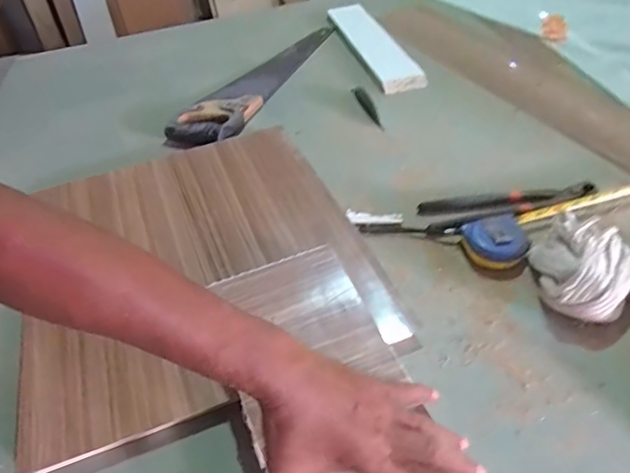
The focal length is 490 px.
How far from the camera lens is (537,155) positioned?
2.503 ft

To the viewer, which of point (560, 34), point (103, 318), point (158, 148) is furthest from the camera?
point (560, 34)

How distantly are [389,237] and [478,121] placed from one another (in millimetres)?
304

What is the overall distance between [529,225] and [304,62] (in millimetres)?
642

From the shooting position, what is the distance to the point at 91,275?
299 mm

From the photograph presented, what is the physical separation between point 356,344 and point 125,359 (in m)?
0.236

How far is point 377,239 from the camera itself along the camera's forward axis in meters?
0.651

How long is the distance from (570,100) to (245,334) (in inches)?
30.21

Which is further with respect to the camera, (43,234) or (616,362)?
(616,362)

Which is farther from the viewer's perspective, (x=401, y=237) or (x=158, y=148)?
(x=158, y=148)

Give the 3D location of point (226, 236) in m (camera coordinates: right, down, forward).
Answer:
(-0.120, 0.001, 0.657)

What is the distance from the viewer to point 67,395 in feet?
1.566

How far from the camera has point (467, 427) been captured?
0.471 m

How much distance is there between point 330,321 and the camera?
0.511 m

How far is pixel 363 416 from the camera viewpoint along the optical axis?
373mm

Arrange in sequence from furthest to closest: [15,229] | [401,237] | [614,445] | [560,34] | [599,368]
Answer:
[560,34] → [401,237] → [599,368] → [614,445] → [15,229]

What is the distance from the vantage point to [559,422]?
1.540 ft

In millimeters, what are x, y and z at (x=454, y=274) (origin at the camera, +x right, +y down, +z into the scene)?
(167, 45, 607)

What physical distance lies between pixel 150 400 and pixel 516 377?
36.5 centimetres

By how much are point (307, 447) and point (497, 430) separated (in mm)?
205

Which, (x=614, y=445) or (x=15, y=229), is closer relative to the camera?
(x=15, y=229)

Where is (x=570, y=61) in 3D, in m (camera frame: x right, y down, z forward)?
(0.474, -0.327, 0.960)

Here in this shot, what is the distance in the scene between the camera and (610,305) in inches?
20.34
